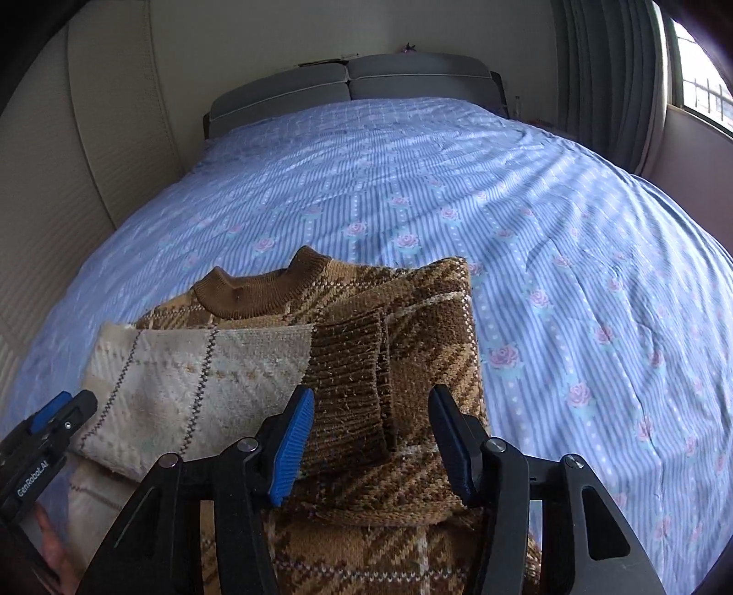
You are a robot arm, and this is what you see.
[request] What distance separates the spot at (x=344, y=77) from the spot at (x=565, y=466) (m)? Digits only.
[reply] 1.840
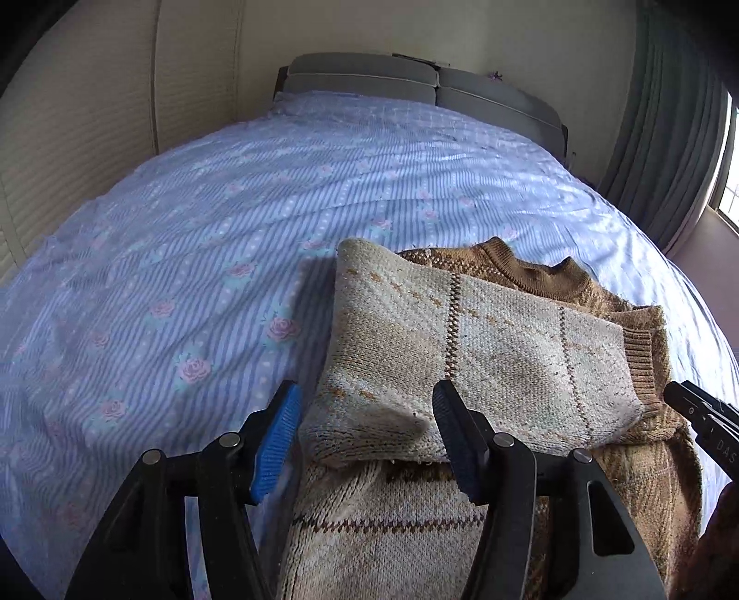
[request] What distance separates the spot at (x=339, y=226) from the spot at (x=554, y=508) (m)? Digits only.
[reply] 0.262
